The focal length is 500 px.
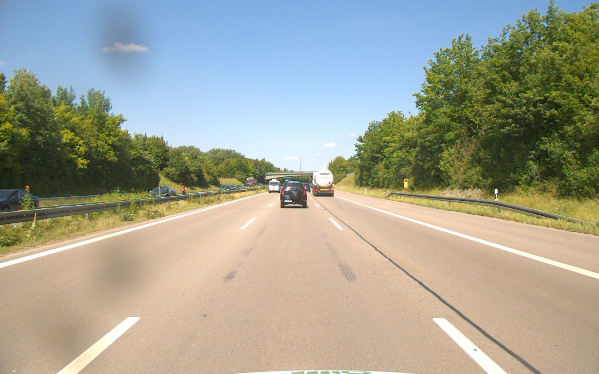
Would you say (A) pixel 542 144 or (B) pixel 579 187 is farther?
(A) pixel 542 144

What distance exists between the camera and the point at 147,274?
8675 mm

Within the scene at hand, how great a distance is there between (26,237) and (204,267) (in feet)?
23.1

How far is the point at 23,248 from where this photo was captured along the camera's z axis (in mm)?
11846

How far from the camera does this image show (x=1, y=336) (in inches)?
204

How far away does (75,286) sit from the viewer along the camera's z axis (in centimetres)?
768

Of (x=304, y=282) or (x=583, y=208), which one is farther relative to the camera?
(x=583, y=208)

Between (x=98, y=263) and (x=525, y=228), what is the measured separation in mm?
14099

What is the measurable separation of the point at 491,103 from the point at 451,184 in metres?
8.76

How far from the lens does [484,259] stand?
1050 cm

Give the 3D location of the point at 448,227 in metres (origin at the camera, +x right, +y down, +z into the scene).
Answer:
(5.24, 1.50, 18.32)

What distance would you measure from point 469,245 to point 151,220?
14.0 m

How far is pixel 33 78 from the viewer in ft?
243

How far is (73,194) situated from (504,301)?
6866 centimetres

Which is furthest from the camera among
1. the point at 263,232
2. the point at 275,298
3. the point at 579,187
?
the point at 579,187

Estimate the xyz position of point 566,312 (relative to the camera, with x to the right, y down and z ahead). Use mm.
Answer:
(3195, 1489, 6134)

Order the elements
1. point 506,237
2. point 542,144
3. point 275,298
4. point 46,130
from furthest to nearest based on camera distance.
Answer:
point 46,130, point 542,144, point 506,237, point 275,298

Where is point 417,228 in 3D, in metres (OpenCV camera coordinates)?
(3.99, 1.52, 17.83)

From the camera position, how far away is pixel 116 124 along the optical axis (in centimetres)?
7696

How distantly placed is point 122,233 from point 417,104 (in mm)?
42862

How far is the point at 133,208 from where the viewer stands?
74.7 ft

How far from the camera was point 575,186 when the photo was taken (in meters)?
25.1

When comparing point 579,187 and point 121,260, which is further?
point 579,187
